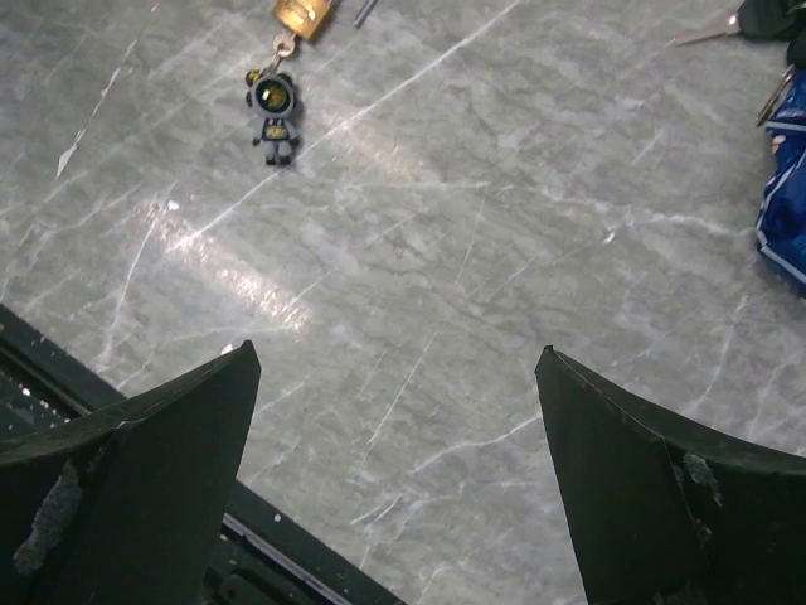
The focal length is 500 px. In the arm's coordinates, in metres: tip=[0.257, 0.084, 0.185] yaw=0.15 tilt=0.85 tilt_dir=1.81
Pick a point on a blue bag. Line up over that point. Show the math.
Blue bag: pixel (782, 217)
Where the gripper would land: (435, 318)
Gap right in the image ≈ 0.196 m
Gap up in the image ≈ 0.060 m
Image right, in the arm's axes = (cos(yaw), sin(yaw)) = (cos(0.15), sin(0.15)) = (0.989, 0.149)
Image up, in the arm's axes = (-sin(yaw), cos(yaw)) = (-0.149, 0.989)
Move = gap right × image right + gap up × image up = 0.196 × (0.989, 0.149) + 0.060 × (-0.149, 0.989) = (0.185, 0.089) m
Goal = tip + move = (0.257, 0.084) + (0.185, 0.089) = (0.442, 0.173) m
Distance to move = √(0.185² + 0.089²) = 0.205 m
Already lined up (within 0.02 m)? 0.205 ≥ 0.02, so no
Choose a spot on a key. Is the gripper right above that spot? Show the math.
Key: pixel (757, 25)
Where the gripper would land: (435, 318)
Gap right in the image ≈ 0.188 m
Gap up in the image ≈ 0.174 m
Image right, in the arm's axes = (cos(yaw), sin(yaw)) = (cos(0.15), sin(0.15)) = (0.989, 0.149)
Image up, in the arm's axes = (-sin(yaw), cos(yaw)) = (-0.149, 0.989)
Move = gap right × image right + gap up × image up = 0.188 × (0.989, 0.149) + 0.174 × (-0.149, 0.989) = (0.160, 0.200) m
Goal = tip + move = (0.257, 0.084) + (0.160, 0.200) = (0.417, 0.284) m
Distance to move = √(0.160² + 0.200²) = 0.256 m
Lined up (within 0.02 m)? 0.256 ≥ 0.02, so no
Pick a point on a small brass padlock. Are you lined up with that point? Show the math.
Small brass padlock: pixel (300, 24)
Where the gripper would land: (435, 318)
Gap right in the image ≈ -0.086 m
Gap up in the image ≈ 0.188 m
Image right, in the arm's axes = (cos(yaw), sin(yaw)) = (cos(0.15), sin(0.15)) = (0.989, 0.149)
Image up, in the arm's axes = (-sin(yaw), cos(yaw)) = (-0.149, 0.989)
Move = gap right × image right + gap up × image up = -0.086 × (0.989, 0.149) + 0.188 × (-0.149, 0.989) = (-0.113, 0.173) m
Goal = tip + move = (0.257, 0.084) + (-0.113, 0.173) = (0.144, 0.257) m
Distance to move = √((-0.113)² + 0.173²) = 0.207 m
Lined up (within 0.02 m)? 0.207 ≥ 0.02, so no
